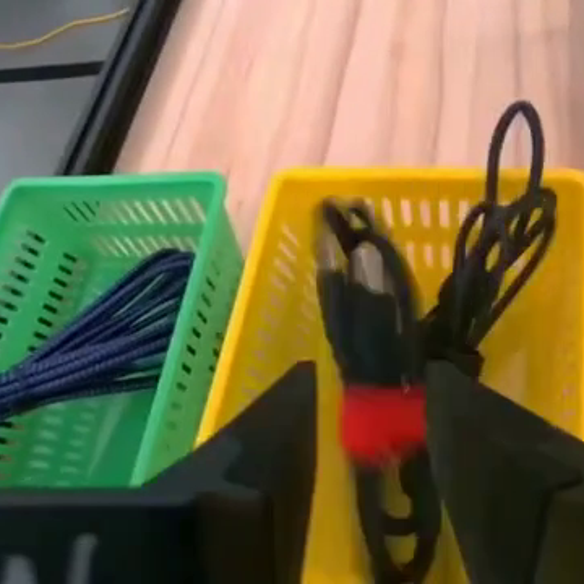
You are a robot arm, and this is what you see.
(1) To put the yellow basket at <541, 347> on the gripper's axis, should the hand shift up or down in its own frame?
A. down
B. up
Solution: A. down
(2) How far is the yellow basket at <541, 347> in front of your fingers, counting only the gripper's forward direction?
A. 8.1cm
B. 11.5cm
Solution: A. 8.1cm
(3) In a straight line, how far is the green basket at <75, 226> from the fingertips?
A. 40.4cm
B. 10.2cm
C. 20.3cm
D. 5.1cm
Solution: C. 20.3cm
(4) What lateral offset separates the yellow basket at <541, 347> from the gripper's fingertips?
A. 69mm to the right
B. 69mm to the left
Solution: A. 69mm to the right
